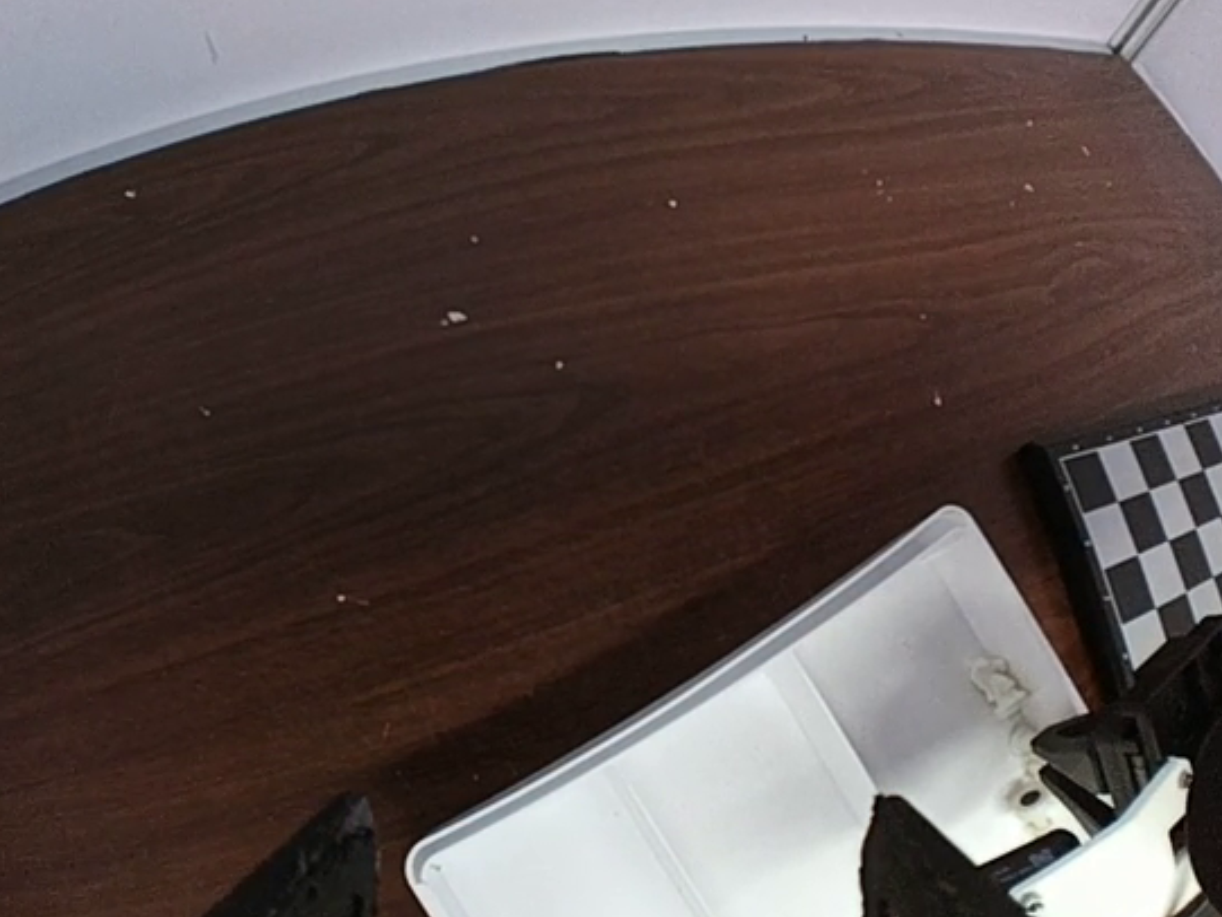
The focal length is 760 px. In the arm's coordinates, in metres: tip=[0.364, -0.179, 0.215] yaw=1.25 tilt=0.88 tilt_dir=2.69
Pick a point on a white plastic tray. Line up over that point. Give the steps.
White plastic tray: at (692, 841)
Going straight down, the gripper lands at: (540, 805)
Gap right in the image ≈ 0.060 m
Gap up in the image ≈ -0.015 m
Image right, in the arm's axes = (cos(yaw), sin(yaw)) = (cos(1.25), sin(1.25)) = (0.315, 0.949)
Image up, in the arm's axes = (-sin(yaw), cos(yaw)) = (-0.949, 0.315)
Move = gap right × image right + gap up × image up = 0.060 × (0.315, 0.949) + (-0.015) × (-0.949, 0.315) = (0.033, 0.052) m
Goal = tip + move = (0.364, -0.179) + (0.033, 0.052) = (0.397, -0.127) m
Distance to move = √(0.033² + 0.052²) = 0.062 m
Lined up before the move (within 0.02 m)? 0.062 ≥ 0.02, so no
